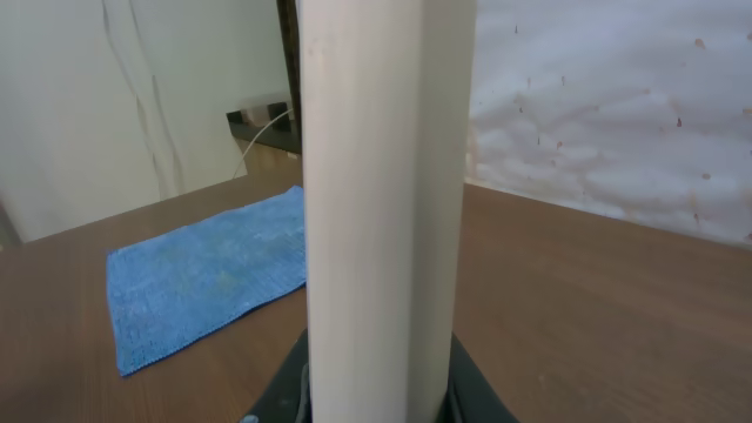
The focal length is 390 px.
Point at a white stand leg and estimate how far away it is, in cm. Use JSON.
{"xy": [384, 47], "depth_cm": 5.3}
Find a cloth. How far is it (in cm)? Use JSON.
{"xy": [194, 276], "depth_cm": 45.7}
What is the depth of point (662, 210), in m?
0.410
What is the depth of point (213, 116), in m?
1.701
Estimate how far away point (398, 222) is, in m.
0.059
